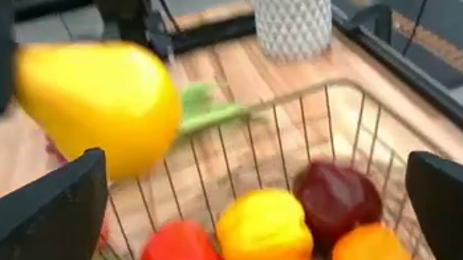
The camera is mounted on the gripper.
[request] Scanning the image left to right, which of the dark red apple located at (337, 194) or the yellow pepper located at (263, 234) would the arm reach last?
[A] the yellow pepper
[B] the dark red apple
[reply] B
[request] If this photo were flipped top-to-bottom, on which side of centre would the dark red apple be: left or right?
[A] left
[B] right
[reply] B
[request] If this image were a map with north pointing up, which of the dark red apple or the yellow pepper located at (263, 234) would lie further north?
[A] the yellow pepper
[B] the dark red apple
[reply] B
